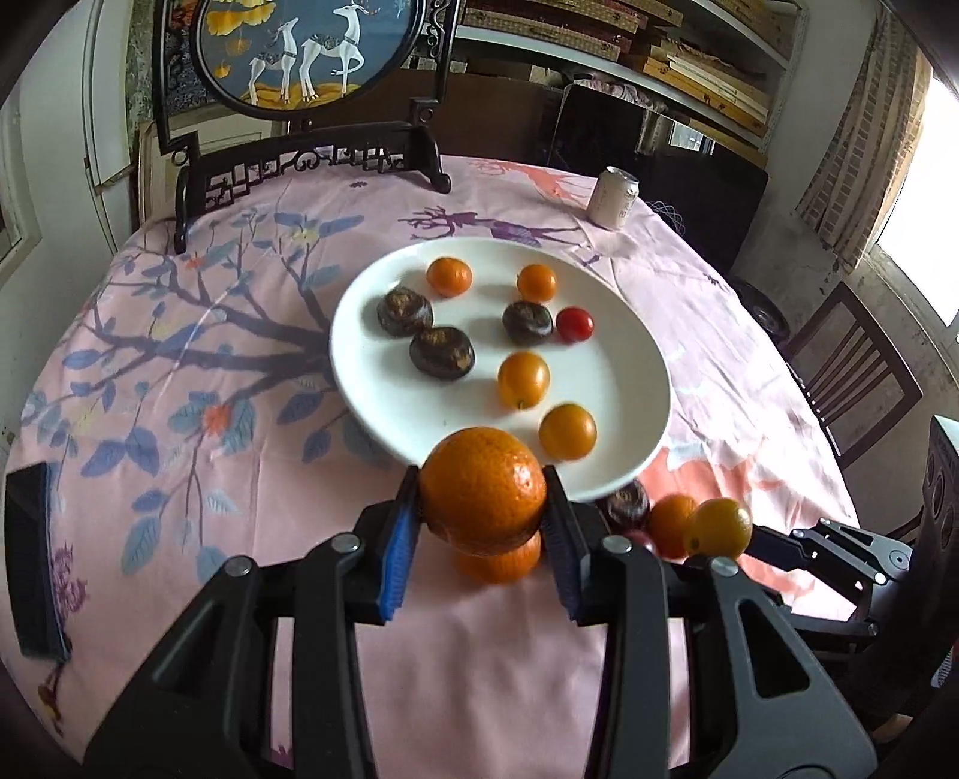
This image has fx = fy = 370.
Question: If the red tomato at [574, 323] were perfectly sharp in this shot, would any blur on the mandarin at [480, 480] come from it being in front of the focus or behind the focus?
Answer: in front of the focus

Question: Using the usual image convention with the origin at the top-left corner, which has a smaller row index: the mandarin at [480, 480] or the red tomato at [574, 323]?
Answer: the red tomato

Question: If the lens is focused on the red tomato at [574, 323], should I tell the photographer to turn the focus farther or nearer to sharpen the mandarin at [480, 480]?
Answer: nearer

